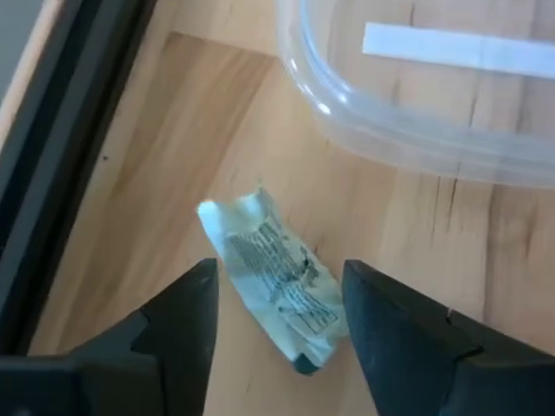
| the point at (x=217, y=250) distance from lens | 4.5 in. |
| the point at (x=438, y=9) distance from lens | 5.4 in. |
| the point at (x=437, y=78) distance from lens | 5.3 in. |
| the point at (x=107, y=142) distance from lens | 5.1 in. |
